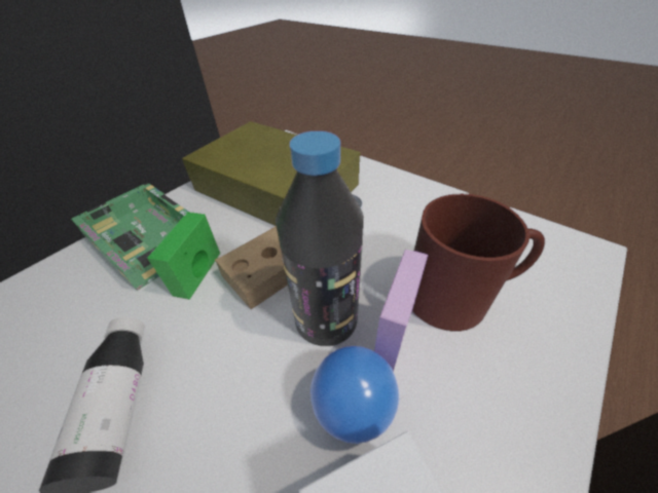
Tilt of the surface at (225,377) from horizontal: 0 deg
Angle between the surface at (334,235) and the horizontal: 63 deg
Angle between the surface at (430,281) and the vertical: 0 deg
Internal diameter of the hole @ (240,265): 0.7 inches
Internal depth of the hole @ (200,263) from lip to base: 0.7 inches
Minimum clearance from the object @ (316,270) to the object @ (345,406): 0.9 inches
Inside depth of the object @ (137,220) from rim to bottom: 1.0 inches
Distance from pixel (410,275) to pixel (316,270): 2.9 inches
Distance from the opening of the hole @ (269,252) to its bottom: 0.6 inches
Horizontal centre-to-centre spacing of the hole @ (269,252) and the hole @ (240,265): 1.3 inches
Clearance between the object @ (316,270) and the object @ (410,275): 1.1 inches
